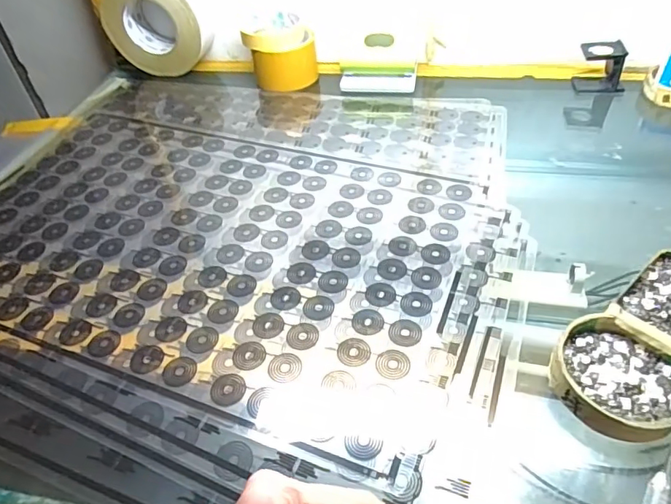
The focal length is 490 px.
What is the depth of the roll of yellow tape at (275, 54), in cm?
67.8
